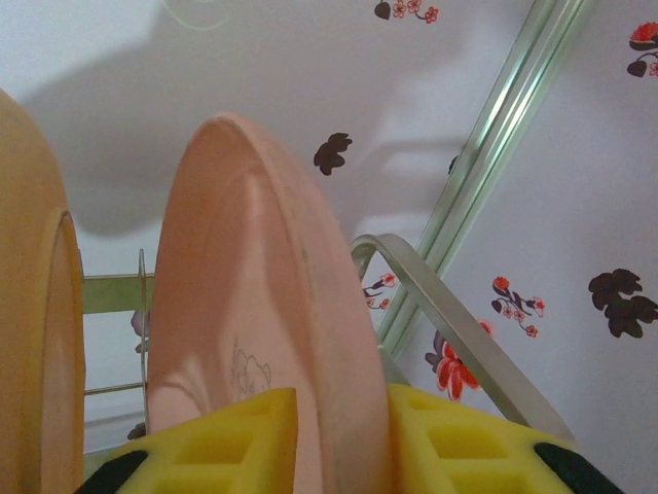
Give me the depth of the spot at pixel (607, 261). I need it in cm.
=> 33.7cm
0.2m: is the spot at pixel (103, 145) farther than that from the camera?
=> Yes
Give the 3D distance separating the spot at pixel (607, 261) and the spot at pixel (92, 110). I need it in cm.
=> 41.6cm
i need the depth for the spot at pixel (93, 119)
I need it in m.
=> 0.272m
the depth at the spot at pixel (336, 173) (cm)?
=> 38.2cm
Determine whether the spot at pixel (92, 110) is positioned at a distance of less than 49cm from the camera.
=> Yes
